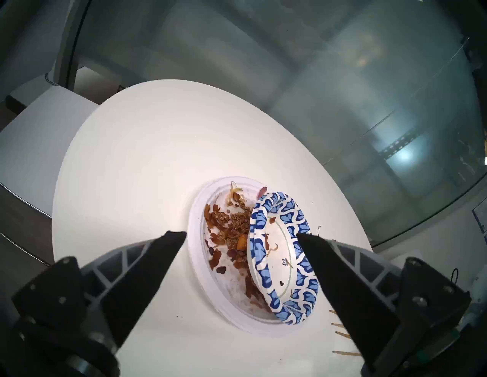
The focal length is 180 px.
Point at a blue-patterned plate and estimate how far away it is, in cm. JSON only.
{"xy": [281, 271], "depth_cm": 29.3}
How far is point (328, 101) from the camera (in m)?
0.805
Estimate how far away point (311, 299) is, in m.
0.256
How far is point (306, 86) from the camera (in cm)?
77.1
